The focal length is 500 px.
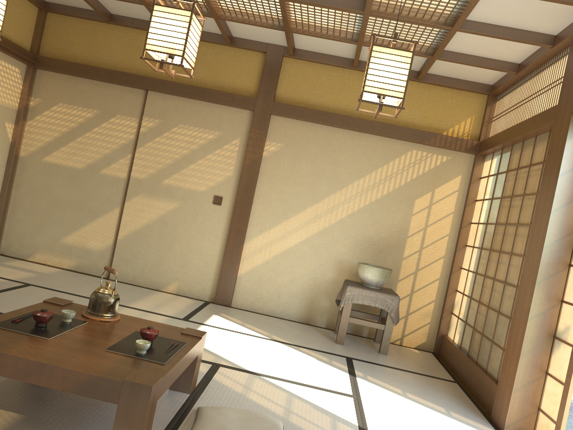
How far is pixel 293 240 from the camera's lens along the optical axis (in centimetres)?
561

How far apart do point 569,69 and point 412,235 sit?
2.43 meters

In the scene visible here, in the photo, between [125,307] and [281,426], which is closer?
[281,426]

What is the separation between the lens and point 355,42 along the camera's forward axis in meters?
4.77

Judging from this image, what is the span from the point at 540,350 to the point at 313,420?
1.65m

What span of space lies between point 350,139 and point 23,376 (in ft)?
13.8

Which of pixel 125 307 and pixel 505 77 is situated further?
pixel 505 77

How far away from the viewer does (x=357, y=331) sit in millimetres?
5552

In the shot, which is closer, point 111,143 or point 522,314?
point 522,314

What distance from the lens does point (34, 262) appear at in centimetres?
573

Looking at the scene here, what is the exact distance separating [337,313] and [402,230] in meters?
1.17

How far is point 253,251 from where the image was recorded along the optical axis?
564 centimetres

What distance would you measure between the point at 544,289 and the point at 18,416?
10.5 ft

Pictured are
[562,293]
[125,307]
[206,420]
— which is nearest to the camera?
[206,420]

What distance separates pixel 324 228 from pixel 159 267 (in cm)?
196

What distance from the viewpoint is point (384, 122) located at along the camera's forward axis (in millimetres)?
5552

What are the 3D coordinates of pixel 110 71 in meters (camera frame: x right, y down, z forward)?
(-2.02, -1.64, 5.70)

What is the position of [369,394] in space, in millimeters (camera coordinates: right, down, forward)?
(602, 1307, 3617)

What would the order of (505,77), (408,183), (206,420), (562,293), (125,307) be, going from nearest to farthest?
(206,420)
(562,293)
(125,307)
(505,77)
(408,183)

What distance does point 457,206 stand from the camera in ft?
18.0

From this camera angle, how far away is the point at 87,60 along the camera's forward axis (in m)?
5.79

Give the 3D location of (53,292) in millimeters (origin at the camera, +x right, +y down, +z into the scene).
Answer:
(-2158, 719, 4606)

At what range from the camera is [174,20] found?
102 inches
